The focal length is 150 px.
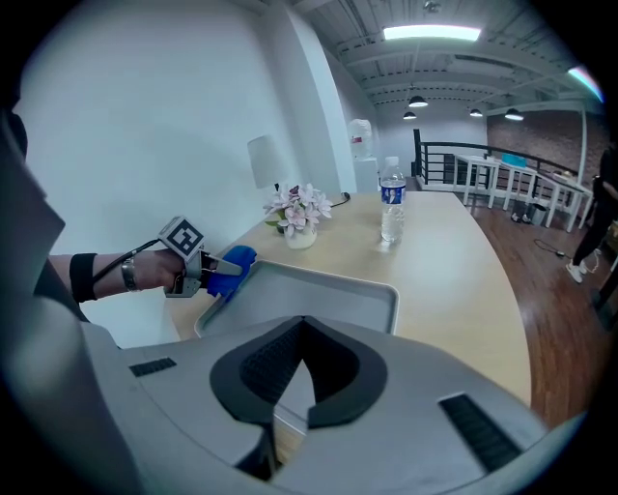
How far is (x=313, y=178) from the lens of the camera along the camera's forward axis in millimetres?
1245

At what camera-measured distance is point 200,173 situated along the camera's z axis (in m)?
0.540

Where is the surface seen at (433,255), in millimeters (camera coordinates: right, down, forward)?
(324, 27, 302)

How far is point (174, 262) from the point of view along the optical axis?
0.720 ft

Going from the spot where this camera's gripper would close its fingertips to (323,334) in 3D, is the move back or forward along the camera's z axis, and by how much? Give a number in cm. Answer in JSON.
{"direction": "back", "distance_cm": 2.7}

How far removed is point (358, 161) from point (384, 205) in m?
1.566

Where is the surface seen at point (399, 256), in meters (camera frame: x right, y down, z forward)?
(0.243, 0.030, 0.340)

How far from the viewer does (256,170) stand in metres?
0.497

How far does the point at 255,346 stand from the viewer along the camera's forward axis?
6.4cm

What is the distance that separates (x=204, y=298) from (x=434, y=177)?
438.7 centimetres

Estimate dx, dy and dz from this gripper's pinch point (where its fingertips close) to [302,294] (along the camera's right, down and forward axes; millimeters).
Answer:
(0, 56, 207)

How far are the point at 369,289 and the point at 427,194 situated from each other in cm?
67.6

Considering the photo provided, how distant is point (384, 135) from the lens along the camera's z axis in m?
3.853

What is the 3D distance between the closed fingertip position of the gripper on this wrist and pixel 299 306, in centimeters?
19.7

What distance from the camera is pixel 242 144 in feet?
2.246

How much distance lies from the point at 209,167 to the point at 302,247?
0.586m

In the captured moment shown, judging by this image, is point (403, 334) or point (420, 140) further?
point (420, 140)

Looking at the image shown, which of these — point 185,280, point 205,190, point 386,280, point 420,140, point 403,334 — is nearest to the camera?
point 403,334

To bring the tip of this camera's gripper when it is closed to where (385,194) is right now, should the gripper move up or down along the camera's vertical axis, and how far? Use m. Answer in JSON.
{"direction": "up", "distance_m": 0.180}

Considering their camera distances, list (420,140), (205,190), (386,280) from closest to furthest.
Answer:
(386,280) < (205,190) < (420,140)

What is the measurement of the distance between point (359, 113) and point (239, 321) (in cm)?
525.5

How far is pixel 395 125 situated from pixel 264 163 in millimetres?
5739

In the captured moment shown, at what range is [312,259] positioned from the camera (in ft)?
1.414

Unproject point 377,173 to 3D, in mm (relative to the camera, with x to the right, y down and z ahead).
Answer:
(885, -886, 1597)

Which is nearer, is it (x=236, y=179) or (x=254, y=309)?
(x=254, y=309)

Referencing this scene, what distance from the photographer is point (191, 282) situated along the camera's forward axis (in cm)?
24.8

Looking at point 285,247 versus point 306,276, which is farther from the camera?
point 285,247
